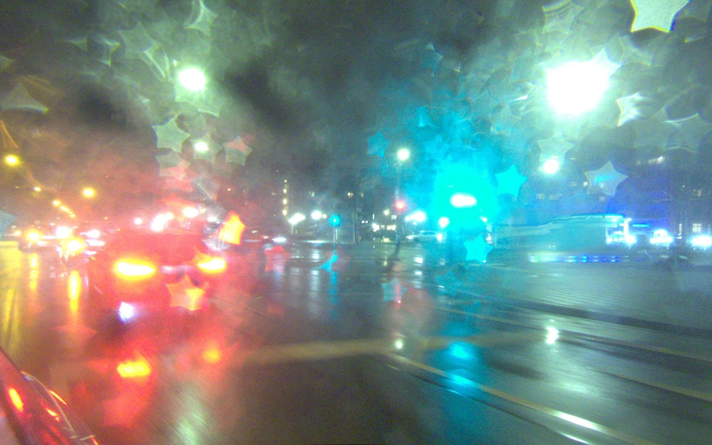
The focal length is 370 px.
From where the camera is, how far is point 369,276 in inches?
488

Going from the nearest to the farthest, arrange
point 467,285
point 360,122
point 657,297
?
point 360,122 < point 657,297 < point 467,285

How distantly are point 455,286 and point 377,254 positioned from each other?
11.4m

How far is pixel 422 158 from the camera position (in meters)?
74.2

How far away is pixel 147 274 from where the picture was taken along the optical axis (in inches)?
226

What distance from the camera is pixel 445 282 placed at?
11586 millimetres

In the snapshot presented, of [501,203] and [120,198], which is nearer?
[501,203]

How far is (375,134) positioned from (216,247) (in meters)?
5.14

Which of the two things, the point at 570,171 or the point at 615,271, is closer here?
the point at 615,271

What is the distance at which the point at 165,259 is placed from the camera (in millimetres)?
5941

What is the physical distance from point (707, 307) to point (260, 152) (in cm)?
5172

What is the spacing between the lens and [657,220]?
3127 inches

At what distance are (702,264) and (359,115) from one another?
1650 centimetres

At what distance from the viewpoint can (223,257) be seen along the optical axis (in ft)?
20.8

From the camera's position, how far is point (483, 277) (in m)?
12.2

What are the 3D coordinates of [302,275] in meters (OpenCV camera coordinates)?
(-1.61, 1.75, 12.32)

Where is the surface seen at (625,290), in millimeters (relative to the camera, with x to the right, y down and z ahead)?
(6555, 1608, 8827)

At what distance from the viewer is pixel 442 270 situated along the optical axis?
1508 cm

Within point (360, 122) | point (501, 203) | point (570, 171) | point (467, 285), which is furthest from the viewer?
point (570, 171)

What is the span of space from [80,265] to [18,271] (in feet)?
6.35

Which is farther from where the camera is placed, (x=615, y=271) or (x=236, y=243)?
(x=236, y=243)

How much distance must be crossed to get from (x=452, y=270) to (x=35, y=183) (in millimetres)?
85333

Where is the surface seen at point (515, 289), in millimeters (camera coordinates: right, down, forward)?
(4184, 1693, 9381)
